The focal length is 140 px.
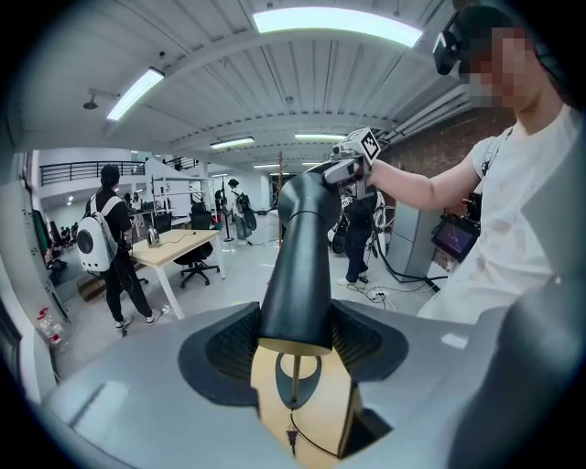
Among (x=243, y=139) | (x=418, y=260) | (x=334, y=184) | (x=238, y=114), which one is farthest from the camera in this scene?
(x=243, y=139)

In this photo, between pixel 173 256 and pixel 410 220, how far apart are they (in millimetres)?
2795

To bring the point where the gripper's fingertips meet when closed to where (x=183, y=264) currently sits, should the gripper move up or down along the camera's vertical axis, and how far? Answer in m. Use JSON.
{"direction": "down", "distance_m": 0.340}

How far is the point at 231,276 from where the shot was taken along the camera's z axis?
2089mm

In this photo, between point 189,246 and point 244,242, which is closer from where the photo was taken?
point 189,246

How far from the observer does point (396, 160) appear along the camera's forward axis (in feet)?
8.262

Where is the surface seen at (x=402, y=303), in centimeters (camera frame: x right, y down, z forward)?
(138.6, 86.2, 135.6)

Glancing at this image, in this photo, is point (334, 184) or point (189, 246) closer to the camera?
point (334, 184)

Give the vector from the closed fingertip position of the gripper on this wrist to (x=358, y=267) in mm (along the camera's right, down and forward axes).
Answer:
(931, 399, 1704)

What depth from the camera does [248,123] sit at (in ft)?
8.143

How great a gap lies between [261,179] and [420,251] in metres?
5.399

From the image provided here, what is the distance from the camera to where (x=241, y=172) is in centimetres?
520.6

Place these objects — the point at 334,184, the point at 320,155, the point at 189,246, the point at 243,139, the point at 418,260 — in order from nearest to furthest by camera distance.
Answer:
1. the point at 334,184
2. the point at 189,246
3. the point at 418,260
4. the point at 243,139
5. the point at 320,155

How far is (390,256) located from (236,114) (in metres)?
3.965

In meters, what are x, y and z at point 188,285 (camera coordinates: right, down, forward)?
(-1.570, 0.765, 1.746)

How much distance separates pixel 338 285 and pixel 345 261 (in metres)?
0.817

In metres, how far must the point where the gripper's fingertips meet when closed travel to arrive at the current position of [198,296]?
2.078

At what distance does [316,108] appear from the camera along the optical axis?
208.1 centimetres

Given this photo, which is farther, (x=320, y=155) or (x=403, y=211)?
(x=320, y=155)

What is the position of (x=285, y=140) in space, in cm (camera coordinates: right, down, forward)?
(-20.3, -294.2, 381.7)

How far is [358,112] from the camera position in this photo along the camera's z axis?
2.029 m

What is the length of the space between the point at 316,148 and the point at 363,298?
4774mm

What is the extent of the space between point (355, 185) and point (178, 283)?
8.399ft

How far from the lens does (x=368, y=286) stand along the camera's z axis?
69.59 inches

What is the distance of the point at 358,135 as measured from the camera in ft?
0.871

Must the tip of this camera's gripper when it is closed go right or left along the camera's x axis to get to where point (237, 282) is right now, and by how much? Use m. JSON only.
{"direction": "left", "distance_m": 0.823}

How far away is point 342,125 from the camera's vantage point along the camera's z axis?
103.92 inches
